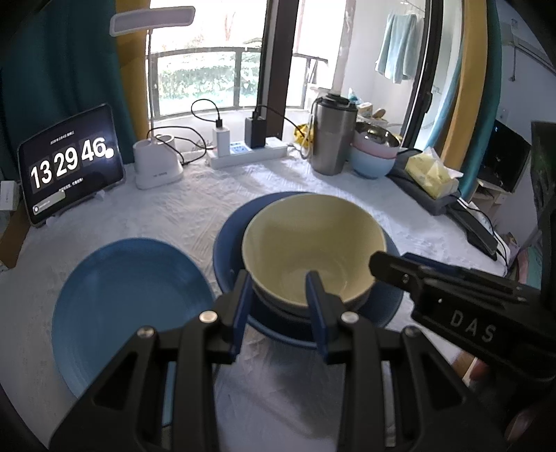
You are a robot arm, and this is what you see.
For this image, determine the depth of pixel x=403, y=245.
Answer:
around 29.7 cm
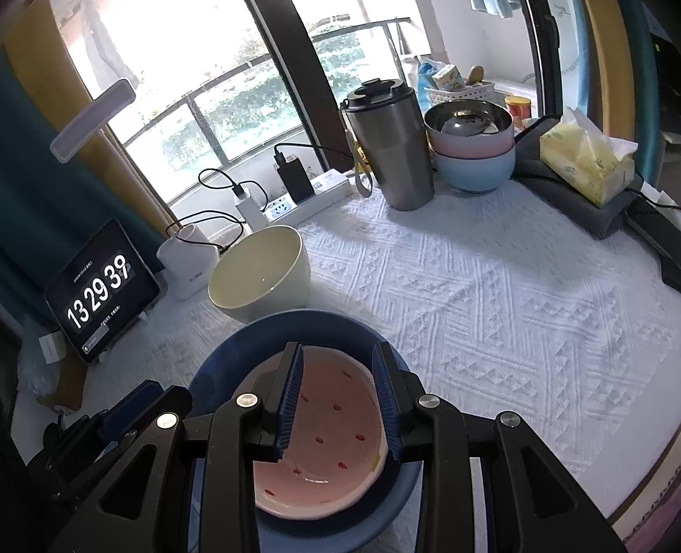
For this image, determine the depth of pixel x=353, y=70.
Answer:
around 160.9 cm
